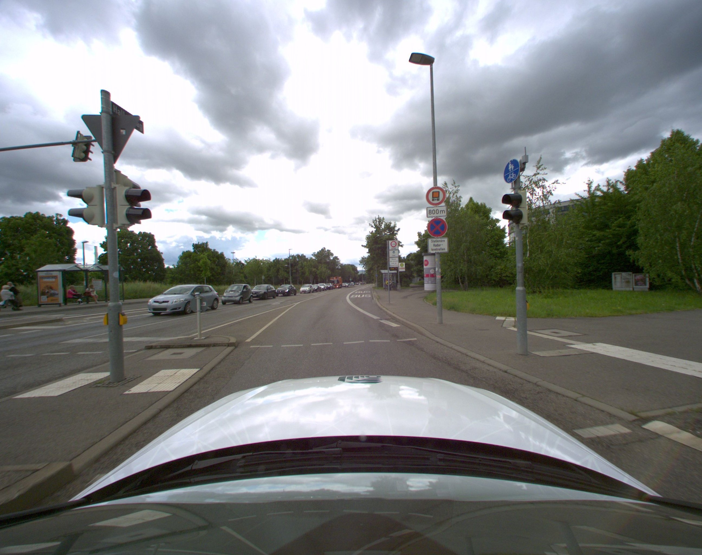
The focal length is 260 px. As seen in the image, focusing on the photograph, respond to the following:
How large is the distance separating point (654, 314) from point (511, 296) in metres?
5.35

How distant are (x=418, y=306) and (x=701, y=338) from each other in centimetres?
944

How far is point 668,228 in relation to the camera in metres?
13.7

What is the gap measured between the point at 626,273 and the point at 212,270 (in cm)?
5236

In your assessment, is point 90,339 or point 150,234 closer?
point 90,339

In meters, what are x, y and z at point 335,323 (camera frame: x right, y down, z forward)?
(-0.75, 1.74, 9.80)

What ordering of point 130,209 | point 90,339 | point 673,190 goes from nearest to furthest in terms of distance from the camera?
1. point 130,209
2. point 90,339
3. point 673,190

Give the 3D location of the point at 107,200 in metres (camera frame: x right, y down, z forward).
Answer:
(-3.67, -1.09, 3.87)

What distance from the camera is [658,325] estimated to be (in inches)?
296

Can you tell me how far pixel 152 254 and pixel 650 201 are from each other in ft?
161

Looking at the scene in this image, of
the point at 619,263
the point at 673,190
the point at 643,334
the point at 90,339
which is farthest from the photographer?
the point at 619,263

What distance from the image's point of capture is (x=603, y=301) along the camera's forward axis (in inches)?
459

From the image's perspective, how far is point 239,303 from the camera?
2005 centimetres

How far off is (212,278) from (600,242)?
50.8m

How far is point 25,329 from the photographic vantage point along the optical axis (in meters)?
9.83

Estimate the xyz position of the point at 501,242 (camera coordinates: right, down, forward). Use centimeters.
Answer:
(1790, -401, 3236)

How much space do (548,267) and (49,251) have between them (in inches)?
1521

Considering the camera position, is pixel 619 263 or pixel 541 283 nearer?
pixel 541 283

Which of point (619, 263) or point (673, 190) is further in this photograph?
point (619, 263)

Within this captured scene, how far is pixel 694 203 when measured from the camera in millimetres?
12757

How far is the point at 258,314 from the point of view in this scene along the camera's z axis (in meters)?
12.8

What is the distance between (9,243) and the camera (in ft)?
87.6

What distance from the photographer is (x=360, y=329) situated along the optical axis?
845cm
